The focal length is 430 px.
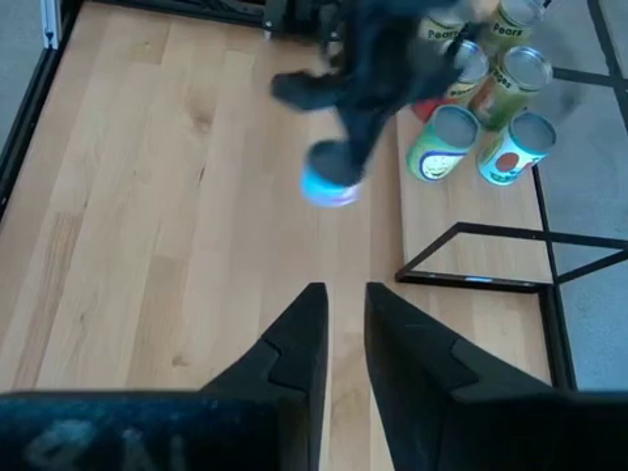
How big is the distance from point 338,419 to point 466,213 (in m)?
0.312

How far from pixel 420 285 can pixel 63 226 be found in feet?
1.545

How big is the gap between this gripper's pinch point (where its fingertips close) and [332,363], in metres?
0.430

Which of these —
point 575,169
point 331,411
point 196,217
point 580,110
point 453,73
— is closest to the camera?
point 453,73

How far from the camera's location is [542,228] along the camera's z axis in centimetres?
59.0

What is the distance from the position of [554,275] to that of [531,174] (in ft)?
0.495

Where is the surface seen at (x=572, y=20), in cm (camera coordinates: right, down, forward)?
(137.1, -114.3, 225.7)

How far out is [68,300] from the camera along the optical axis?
49.2 cm

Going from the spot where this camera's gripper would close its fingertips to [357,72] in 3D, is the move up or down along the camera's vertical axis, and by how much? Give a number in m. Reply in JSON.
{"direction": "up", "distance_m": 0.156}

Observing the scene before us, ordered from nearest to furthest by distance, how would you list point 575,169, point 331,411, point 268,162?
point 331,411
point 268,162
point 575,169

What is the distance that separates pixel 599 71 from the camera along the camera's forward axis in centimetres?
212.7

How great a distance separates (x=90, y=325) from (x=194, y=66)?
0.414 m

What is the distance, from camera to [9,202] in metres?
0.525

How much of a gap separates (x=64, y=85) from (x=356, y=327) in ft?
1.779

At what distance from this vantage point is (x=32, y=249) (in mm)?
507

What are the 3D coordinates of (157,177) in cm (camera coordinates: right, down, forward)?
(-21.5, -8.0, 57.1)

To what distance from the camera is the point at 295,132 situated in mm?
636

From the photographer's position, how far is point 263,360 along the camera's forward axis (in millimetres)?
65

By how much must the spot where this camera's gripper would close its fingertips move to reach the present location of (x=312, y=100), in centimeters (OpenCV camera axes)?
(-0.9, -13.0, 23.9)

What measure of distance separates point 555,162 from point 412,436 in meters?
2.058

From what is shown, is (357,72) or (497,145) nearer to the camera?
(357,72)

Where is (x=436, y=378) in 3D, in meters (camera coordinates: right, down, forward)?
(0.018, 0.021, 0.062)

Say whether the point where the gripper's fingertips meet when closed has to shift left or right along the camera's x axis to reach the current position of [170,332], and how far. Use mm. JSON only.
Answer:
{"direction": "left", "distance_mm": 178}

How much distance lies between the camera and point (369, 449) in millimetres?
486

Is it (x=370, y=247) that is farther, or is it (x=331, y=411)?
(x=370, y=247)

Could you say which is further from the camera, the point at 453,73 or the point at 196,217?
the point at 196,217

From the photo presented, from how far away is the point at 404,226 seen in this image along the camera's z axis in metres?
0.555
